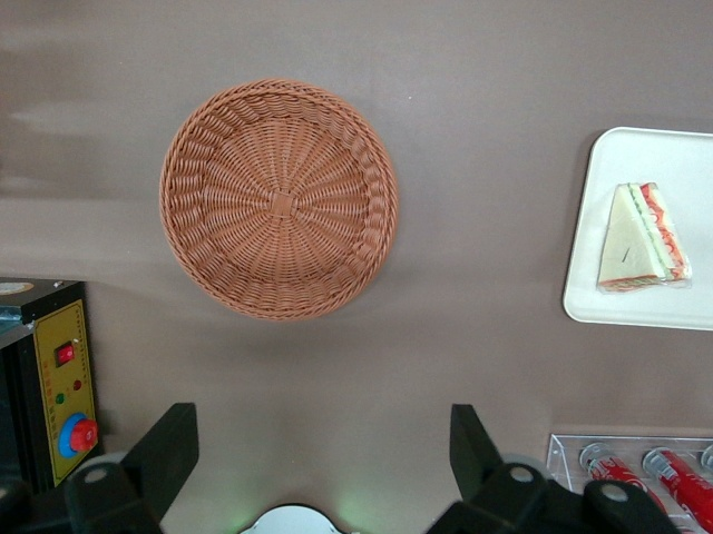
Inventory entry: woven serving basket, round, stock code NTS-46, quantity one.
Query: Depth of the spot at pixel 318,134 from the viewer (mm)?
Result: 548 millimetres
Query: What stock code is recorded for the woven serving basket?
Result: NTS-46
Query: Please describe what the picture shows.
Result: The picture shows a grey surface viewed from above, with a woven basket, a wrapped sandwich on a plate, red cans in a clear container, a black and yellow device with a red knob, and dark gripper fingers at the lower edge.
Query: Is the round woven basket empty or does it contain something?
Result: The round woven basket is empty.
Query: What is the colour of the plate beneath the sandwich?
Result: White
